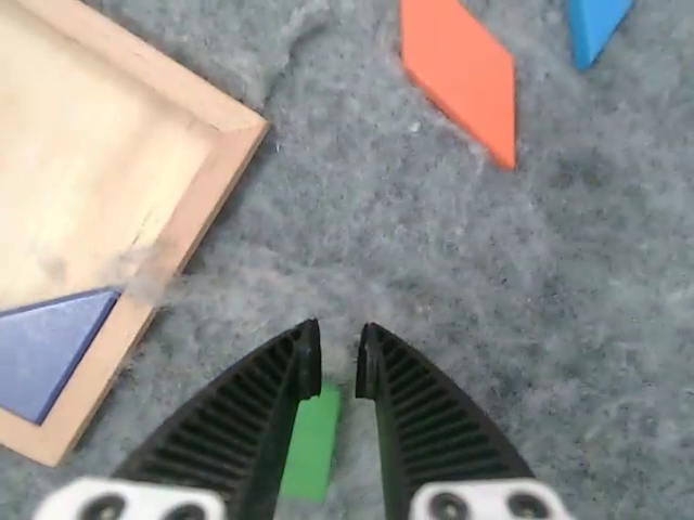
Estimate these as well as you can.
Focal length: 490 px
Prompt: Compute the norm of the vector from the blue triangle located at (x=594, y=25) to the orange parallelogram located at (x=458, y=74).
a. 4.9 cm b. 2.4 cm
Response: a

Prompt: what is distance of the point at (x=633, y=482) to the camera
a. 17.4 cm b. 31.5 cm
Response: a

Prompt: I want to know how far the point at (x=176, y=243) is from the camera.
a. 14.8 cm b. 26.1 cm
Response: a

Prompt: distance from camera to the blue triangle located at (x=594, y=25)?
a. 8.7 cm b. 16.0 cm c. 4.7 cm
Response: b

